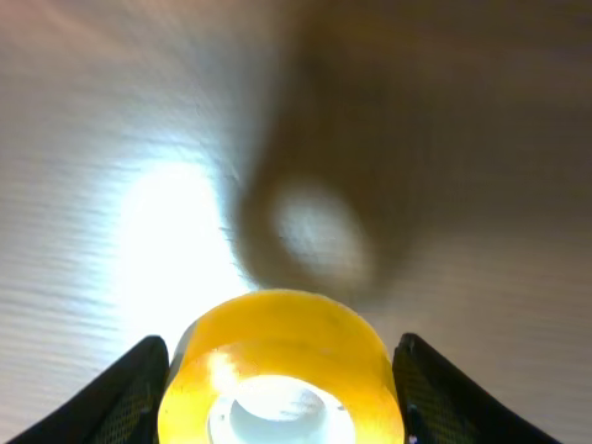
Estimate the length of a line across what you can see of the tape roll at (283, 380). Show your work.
True size ~ 4.3 cm
Opposite edges: (180, 366), (390, 366)
Apparent size = 390 - 180 = 210 px
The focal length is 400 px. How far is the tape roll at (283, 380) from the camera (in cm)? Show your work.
Distance = focal length * true size / apparent size = 400 * 4.3 / 210 = 8.2 cm
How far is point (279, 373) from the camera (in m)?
0.078
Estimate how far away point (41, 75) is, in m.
0.114
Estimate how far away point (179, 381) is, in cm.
8.1
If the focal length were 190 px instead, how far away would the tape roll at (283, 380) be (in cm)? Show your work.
Distance = focal length * true size / apparent size = 190 * 4.3 / 210 = 3.9 cm
